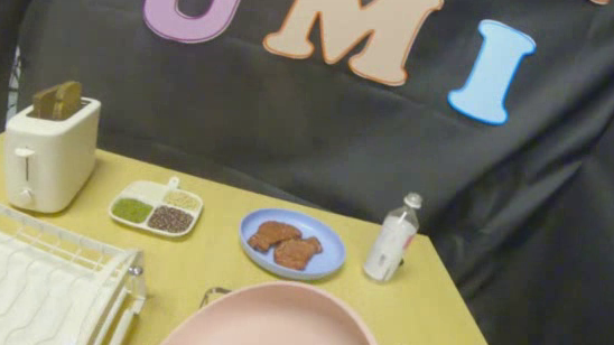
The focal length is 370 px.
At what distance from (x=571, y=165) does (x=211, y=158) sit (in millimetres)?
1028

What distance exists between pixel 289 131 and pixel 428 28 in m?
0.453

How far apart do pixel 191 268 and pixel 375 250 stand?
33.9 cm

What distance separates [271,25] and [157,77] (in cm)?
32.9

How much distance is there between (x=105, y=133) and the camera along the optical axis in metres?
0.945

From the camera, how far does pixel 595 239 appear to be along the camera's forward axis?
74.2 centimetres

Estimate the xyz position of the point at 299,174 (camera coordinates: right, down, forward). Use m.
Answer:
(-0.020, 0.004, 0.970)

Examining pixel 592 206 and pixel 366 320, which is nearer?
pixel 366 320

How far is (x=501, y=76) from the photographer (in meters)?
0.827

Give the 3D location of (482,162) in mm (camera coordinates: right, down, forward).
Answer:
(450, -37, 875)

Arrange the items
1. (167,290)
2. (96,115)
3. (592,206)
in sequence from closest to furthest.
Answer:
(167,290) < (96,115) < (592,206)

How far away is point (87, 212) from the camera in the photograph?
2.097ft

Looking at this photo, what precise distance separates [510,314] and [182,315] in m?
0.979

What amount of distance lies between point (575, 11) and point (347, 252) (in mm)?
972

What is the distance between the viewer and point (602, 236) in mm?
723

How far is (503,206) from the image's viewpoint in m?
0.947

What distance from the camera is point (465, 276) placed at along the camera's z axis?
1019mm

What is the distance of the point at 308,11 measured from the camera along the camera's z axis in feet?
2.657

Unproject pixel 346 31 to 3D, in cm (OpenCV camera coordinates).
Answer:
(7.8, -39.0, 82.4)

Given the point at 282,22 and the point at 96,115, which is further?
the point at 282,22

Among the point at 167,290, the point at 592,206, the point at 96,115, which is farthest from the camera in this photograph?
the point at 592,206

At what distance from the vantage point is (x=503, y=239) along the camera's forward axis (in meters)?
0.950

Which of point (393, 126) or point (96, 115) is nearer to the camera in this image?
point (96, 115)
